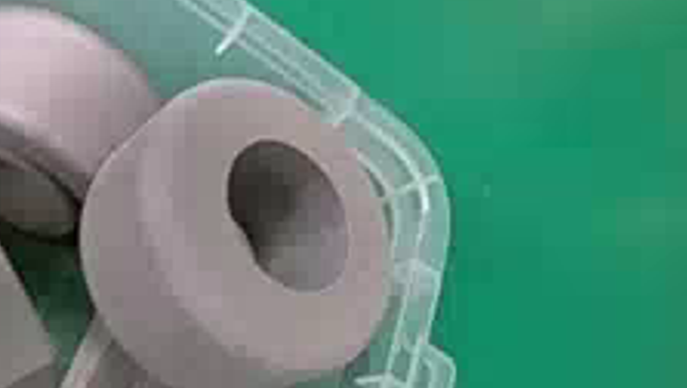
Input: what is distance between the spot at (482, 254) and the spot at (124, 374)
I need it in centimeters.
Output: Somewhere around 29.4 cm.
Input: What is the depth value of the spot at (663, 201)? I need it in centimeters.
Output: Depth: 64.3 cm.
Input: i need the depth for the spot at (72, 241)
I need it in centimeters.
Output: 26.1 cm.
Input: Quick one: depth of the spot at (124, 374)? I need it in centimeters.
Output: 24.4 cm or so.
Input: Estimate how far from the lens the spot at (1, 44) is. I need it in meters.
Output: It's about 0.210 m away.
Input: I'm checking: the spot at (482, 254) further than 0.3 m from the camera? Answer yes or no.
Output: Yes
